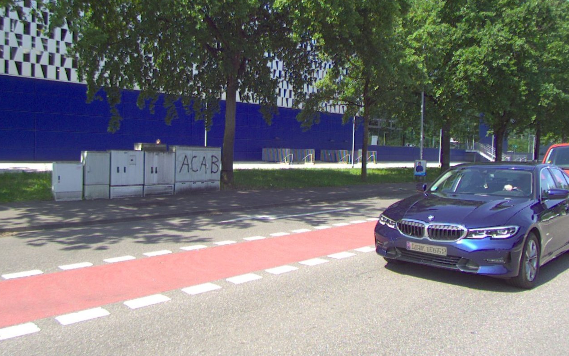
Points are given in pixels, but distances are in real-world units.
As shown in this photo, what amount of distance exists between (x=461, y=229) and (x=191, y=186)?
1131cm

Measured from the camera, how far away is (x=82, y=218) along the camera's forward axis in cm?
980

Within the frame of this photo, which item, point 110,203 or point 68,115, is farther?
point 68,115

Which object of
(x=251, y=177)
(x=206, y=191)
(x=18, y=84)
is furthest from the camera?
(x=18, y=84)

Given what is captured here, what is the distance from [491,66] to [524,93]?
8.74 feet

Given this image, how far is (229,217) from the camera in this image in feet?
37.2

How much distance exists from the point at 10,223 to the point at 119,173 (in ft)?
15.5

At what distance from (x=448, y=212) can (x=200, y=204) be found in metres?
8.52

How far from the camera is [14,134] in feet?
78.1

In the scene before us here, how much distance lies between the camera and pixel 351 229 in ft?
32.0

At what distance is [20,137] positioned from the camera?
79.0 ft

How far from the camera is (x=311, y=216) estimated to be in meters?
11.7

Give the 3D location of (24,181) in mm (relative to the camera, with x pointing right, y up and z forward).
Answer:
(-9388, -132, 15152)

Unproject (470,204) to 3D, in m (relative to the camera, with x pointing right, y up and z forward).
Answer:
(2.24, -0.31, 5.81)

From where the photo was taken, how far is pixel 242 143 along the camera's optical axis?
36.9 metres

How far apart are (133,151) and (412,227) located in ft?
33.5

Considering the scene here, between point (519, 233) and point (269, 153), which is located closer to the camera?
point (519, 233)

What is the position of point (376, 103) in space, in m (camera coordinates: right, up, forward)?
(4.99, 3.99, 25.57)

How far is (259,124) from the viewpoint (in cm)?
3808

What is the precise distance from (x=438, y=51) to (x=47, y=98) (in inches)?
875

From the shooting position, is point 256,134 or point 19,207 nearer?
point 19,207

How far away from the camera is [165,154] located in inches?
575

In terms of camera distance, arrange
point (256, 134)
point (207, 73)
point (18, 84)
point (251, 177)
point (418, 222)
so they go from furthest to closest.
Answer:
point (256, 134), point (18, 84), point (251, 177), point (207, 73), point (418, 222)
